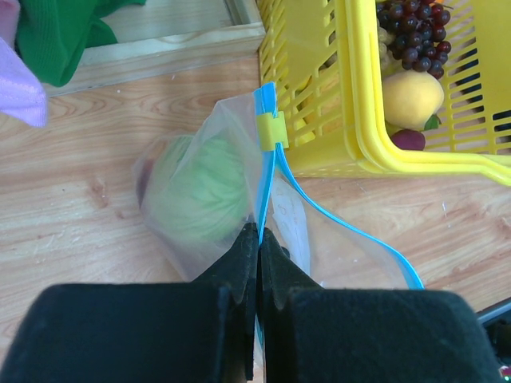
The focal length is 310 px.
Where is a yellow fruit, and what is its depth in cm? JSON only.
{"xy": [412, 93], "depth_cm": 40.3}
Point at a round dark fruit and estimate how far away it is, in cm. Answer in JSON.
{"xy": [421, 65], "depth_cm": 39.9}
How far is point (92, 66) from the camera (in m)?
0.299
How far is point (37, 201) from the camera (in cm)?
31.2
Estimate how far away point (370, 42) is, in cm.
16.4
